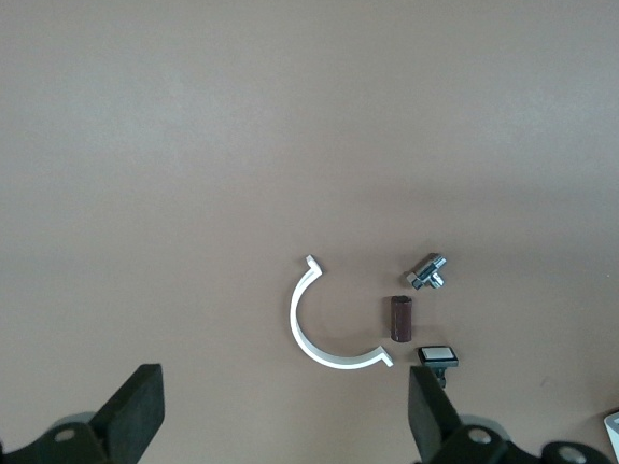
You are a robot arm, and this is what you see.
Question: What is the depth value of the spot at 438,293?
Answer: About 60.5 centimetres

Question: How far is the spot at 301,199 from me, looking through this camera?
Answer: About 57.9 centimetres

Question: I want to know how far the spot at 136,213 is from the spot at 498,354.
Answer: About 57.0 centimetres

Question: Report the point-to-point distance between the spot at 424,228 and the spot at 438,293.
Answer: About 9.9 centimetres

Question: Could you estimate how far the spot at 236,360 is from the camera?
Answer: About 62.4 centimetres

